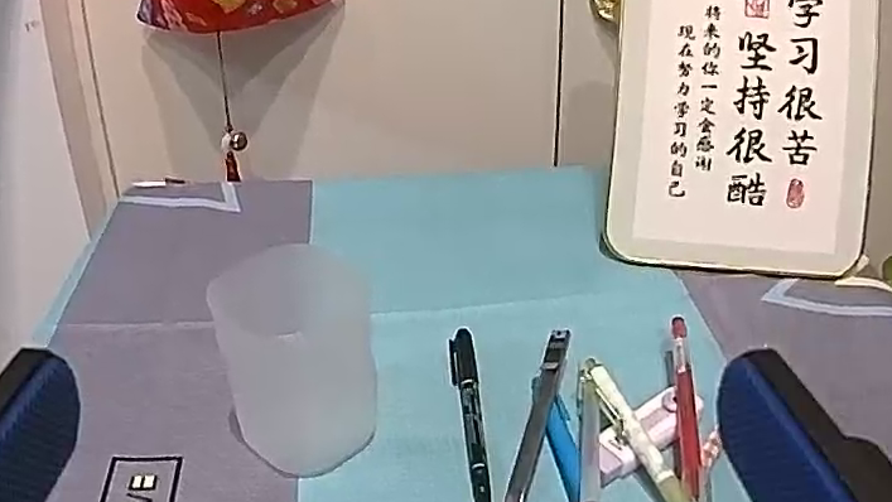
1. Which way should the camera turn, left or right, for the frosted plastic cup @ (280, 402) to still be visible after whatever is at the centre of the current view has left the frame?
Left.
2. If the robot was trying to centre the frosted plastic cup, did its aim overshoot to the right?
Yes.
